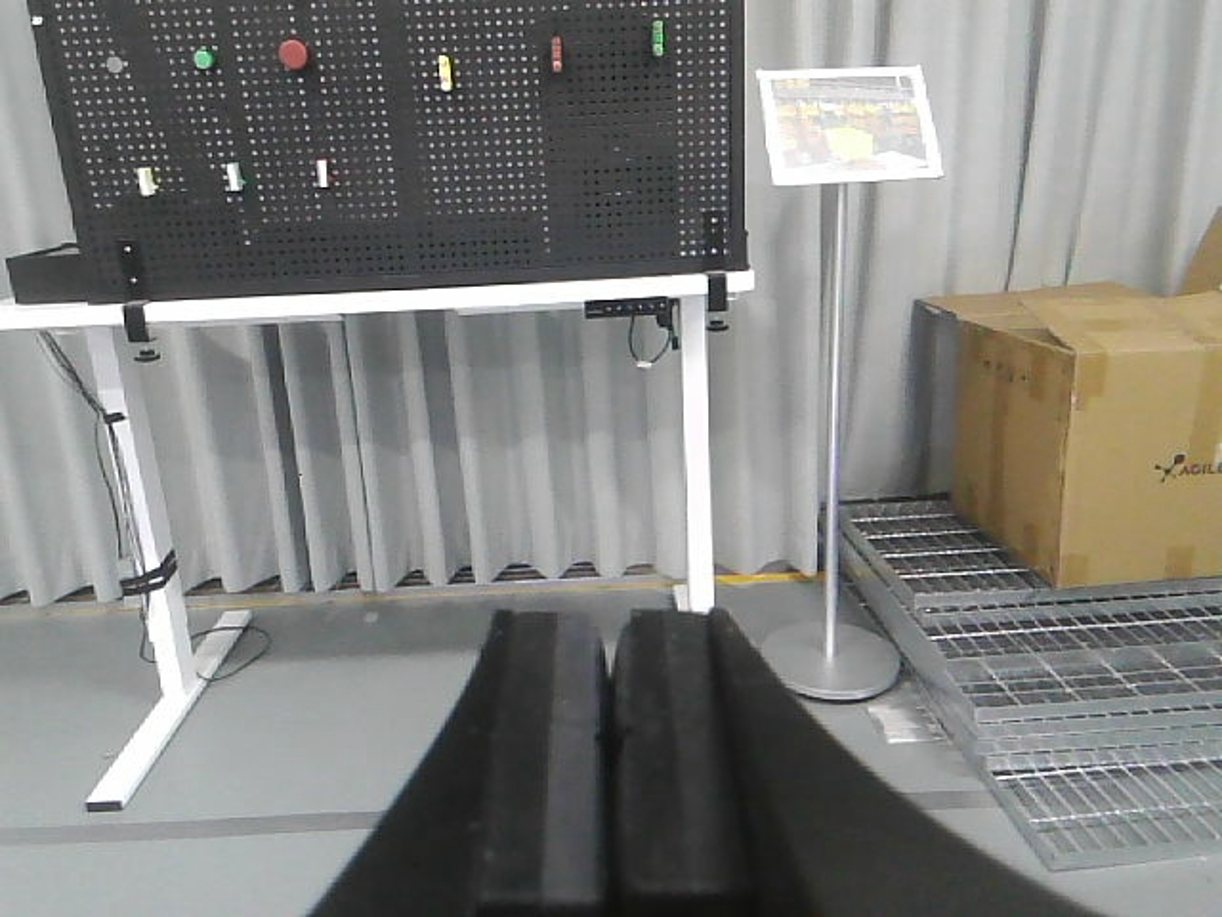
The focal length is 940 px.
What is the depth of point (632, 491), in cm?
228.7
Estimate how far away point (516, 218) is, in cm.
142.2
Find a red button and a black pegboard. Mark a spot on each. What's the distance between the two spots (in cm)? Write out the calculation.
Red button: pixel (294, 52), depth ≈ 133.2 cm
Black pegboard: pixel (600, 167), depth ≈ 140.6 cm
Difference across the image ≈ 44.8 cm
Depth difference = 140.6 - 133.2 = 7.4 cm
Straight-line distance = sqrt(difference across the image^2 + depth difference^2) = sqrt(44.8^2 + 7.4^2) = 45.4 cm
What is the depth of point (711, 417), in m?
2.259
